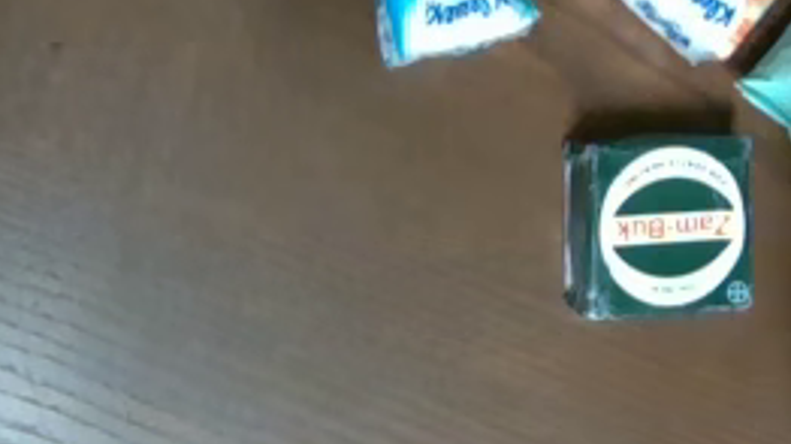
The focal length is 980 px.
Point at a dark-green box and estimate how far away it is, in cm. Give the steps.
Position in the image: (659, 185)
Endpoints: (567, 229), (751, 225)
Apparent size = sqrt((751 - 567)^2 + (229 - 225)^2) = 184 px
Physical size: about 6.6 cm
Depth = focal length * physical size / apparent size = 980 * 6.6 / 184 = 35.2 cm
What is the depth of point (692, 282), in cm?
34.6
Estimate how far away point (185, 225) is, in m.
0.34
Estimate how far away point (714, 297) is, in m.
0.35
